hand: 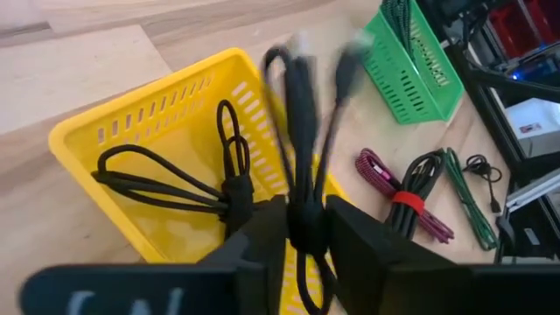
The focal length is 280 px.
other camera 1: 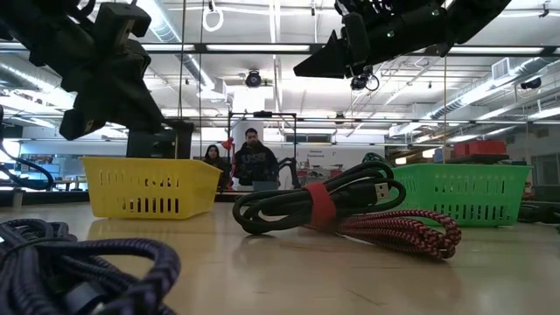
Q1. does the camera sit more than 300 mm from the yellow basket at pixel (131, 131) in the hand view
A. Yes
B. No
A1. B. No

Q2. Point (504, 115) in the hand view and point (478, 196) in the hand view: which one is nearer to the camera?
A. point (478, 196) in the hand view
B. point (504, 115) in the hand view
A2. A. point (478, 196) in the hand view

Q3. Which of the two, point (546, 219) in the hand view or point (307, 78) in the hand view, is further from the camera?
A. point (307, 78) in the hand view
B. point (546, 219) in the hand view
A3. B. point (546, 219) in the hand view

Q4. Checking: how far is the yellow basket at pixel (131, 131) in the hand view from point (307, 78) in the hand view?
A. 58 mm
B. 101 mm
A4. B. 101 mm

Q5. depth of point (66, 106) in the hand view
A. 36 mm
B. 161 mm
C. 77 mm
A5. B. 161 mm

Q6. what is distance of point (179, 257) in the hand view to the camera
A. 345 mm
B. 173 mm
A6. B. 173 mm

